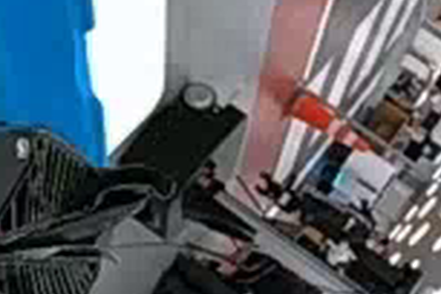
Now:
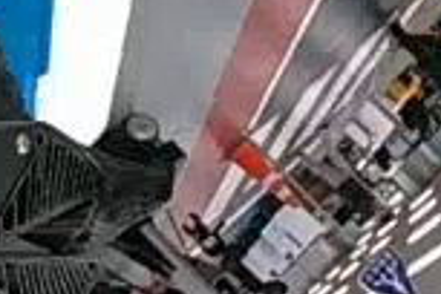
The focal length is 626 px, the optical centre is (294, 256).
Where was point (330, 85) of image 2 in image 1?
[379, 19]
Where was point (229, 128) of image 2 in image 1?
[284, 82]
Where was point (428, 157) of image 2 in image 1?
out of view
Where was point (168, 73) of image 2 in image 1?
[215, 36]
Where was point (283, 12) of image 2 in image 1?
out of view
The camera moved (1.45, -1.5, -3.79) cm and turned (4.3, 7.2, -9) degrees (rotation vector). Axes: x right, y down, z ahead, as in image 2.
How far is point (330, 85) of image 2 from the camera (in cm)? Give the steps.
Same point in image 1: (379, 19)
Lens distortion: small
Corrected for the turn = (379, 19) rotated by (-4.3, -7.2, 9) degrees = (330, 83)
Shift in y = 83 - 85 = -2 px, too small to triangulate
Depth by eye ≈ 661.6 cm
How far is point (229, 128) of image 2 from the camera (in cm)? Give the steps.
Same point in image 1: (284, 82)
Lens distortion: small
Corrected for the turn = (284, 82) rotated by (-4.3, -7.2, 9) degrees = (229, 125)
Shift in y = 125 - 128 = -3 px, too small to triangulate
Depth by eye ≈ 475.6 cm
